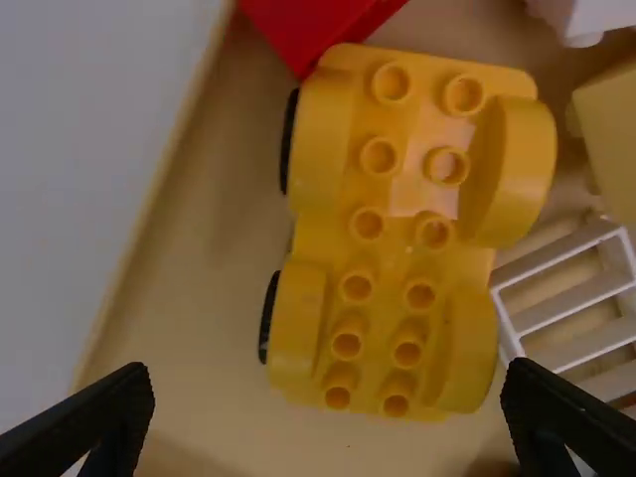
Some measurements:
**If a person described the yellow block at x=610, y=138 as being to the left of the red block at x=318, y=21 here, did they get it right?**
no

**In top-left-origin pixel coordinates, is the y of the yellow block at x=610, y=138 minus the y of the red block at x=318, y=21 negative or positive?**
positive

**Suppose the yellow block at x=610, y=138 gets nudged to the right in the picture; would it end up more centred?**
no

